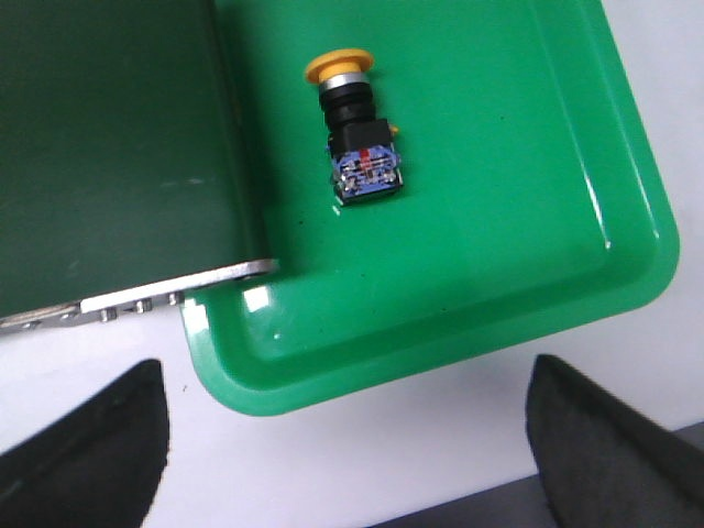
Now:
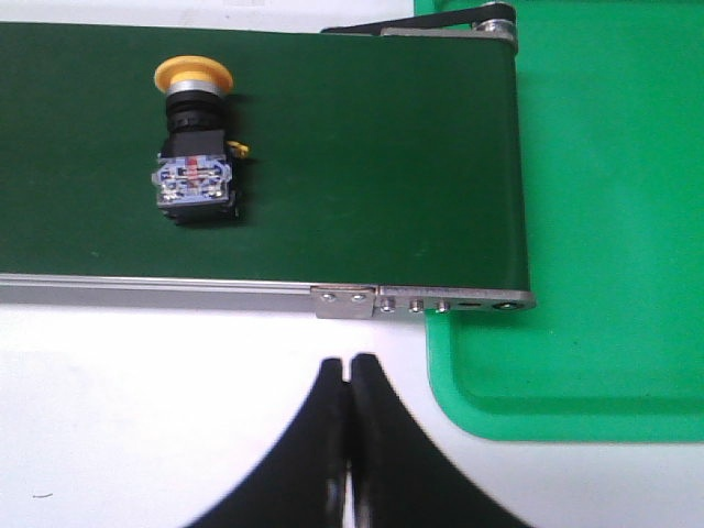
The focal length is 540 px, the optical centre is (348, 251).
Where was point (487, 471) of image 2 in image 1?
[292, 438]
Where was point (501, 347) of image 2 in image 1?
[285, 301]
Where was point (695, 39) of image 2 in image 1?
out of view
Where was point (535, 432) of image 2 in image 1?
[317, 396]
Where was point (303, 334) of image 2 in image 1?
[56, 351]
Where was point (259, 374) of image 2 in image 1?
[15, 411]
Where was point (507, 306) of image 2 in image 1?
[246, 275]
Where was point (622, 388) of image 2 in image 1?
[418, 310]
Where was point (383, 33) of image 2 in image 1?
out of view
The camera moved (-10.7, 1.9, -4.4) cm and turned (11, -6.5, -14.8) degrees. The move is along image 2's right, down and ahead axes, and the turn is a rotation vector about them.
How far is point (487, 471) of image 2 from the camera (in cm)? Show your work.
In image 1: (292, 438)
Lens distortion: small
Corrected for the turn = (292, 438) rotated by (-11, 6.5, 14.8) degrees = (287, 545)
Shift in x = 287 - 487 = -200 px
Pixels from centre = 287 - 348 = -61 px
Depth = (focal length * move right - pixels from centre * move ahead) / shift = (540 * (-10.7) - (-61) * (-4.4)) / (-200) = (-5778 - 268.4) / (-200) = -6046.4 / (-200) = 30.2 cm
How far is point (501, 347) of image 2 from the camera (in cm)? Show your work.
In image 1: (285, 301)
Lens distortion: small
Corrected for the turn = (285, 301) rotated by (-11, 6.5, 14.8) degrees = (320, 396)
Shift in x = 320 - 501 = -181 px
Pixels from centre = 320 - 348 = -28 px
Depth = (focal length * move right - pixels from centre * move ahead) / shift = (540 * (-10.7) - (-28) * (-4.4)) / (-181) = (-5778 - 123.2) / (-181) = -5901.2 / (-181) = 32.6 cm
